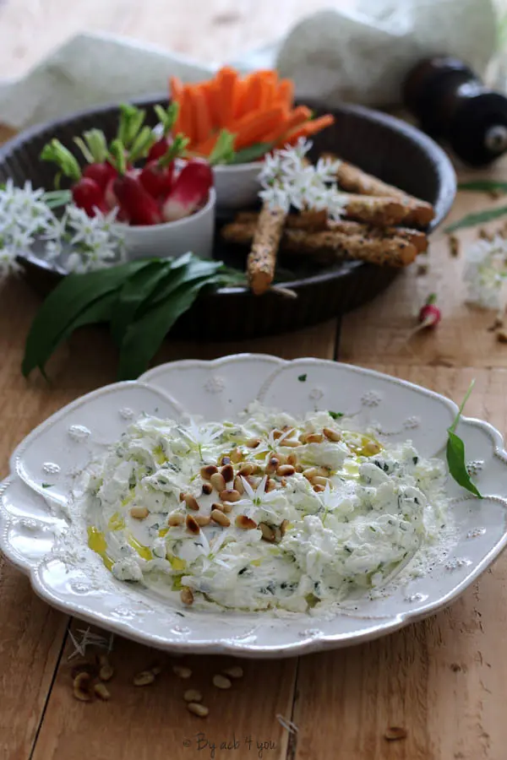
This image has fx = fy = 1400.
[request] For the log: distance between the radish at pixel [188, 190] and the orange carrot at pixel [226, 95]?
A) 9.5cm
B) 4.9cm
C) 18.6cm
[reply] A) 9.5cm
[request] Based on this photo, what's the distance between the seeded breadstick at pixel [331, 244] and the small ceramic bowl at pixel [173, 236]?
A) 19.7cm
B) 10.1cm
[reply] B) 10.1cm
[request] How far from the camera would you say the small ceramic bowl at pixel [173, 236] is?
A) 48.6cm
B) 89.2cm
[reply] B) 89.2cm
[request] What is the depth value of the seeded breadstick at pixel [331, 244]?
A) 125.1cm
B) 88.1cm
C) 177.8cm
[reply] B) 88.1cm
